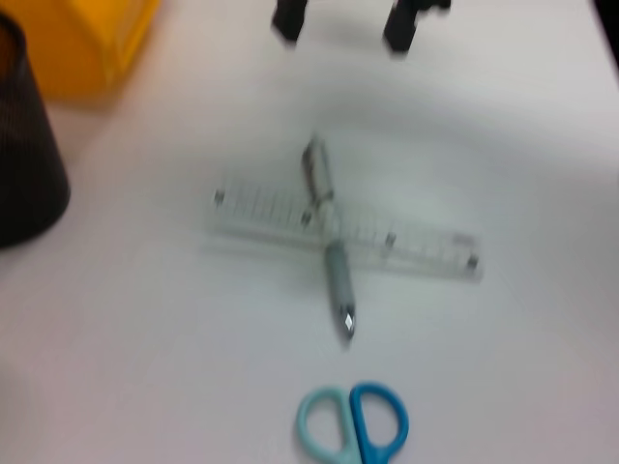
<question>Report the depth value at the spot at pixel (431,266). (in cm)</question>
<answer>I'd say 34.1 centimetres.</answer>
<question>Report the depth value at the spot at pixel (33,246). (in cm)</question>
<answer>I'd say 32.2 centimetres.</answer>
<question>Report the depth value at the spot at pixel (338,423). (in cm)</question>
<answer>I'd say 28.1 centimetres.</answer>
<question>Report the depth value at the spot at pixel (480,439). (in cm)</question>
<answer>I'd say 28.5 centimetres.</answer>
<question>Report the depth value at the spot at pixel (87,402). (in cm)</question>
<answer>I'd say 27.4 centimetres.</answer>
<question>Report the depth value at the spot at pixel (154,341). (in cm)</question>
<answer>I'd say 29.5 centimetres.</answer>
